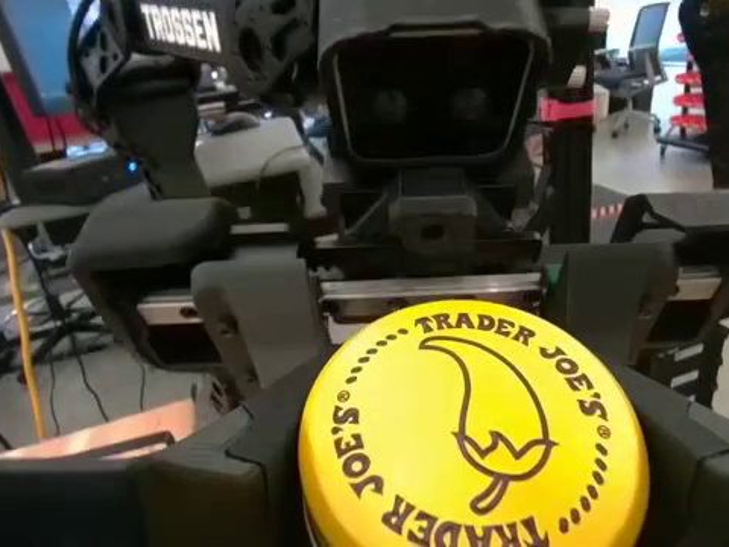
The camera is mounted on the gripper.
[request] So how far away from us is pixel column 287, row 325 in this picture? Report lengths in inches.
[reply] 5.1 inches
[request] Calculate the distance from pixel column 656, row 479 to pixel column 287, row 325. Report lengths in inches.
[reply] 3.6 inches
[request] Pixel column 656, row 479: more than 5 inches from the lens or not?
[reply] no
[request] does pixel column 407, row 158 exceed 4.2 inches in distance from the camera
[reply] yes
